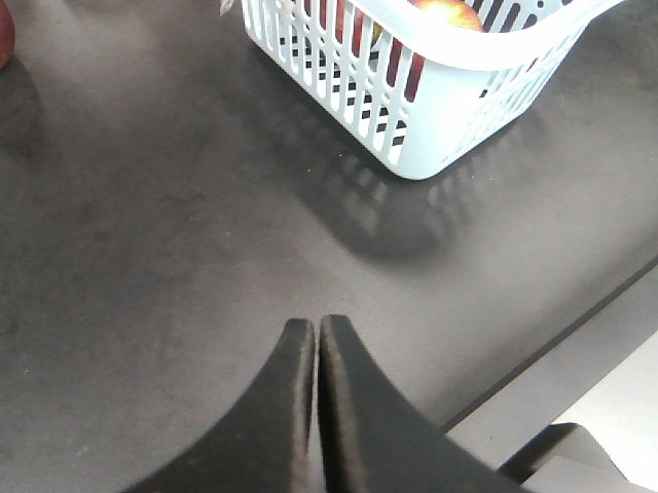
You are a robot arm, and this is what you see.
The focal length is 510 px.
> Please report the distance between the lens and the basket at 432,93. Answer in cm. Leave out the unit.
30.7
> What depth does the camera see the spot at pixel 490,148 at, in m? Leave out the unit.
0.414
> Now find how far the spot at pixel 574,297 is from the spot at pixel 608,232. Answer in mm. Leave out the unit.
66
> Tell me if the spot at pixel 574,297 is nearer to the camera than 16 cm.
no
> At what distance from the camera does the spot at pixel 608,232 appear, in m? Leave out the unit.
0.377
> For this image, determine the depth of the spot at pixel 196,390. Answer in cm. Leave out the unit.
30.4
